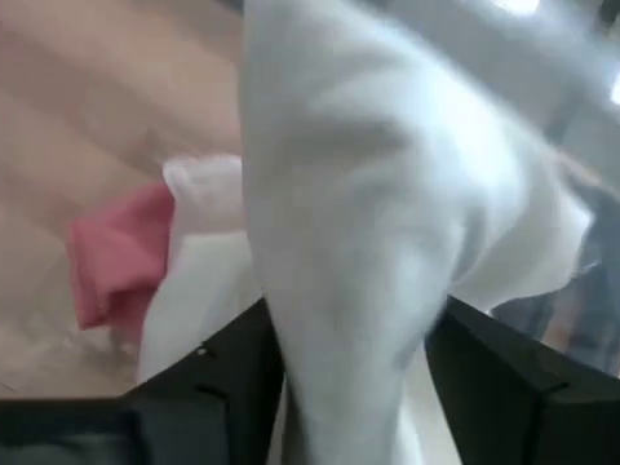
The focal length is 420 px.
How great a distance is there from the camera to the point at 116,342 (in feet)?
0.620

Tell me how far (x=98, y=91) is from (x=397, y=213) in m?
0.177

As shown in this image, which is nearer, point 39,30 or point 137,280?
point 137,280

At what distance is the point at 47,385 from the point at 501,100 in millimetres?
279

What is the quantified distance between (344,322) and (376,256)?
0.014m

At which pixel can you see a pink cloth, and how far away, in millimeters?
(111, 265), 161 millimeters

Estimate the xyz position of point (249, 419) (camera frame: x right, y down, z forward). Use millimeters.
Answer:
(-10, 31, 68)

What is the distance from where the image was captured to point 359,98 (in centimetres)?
8.4

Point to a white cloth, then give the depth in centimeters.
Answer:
(390,257), 7.7 centimeters

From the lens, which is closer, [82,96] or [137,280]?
[137,280]

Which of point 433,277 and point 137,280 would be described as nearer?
point 433,277

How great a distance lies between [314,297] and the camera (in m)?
0.081

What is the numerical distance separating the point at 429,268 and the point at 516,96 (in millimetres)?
217

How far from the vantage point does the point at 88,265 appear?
0.528 feet

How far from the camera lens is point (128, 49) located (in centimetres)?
20.2

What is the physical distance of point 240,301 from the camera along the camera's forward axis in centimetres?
14.5

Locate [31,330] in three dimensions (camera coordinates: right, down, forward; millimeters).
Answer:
(-121, 42, 183)

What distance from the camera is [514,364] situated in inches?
2.54

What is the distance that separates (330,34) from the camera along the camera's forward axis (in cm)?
8.8
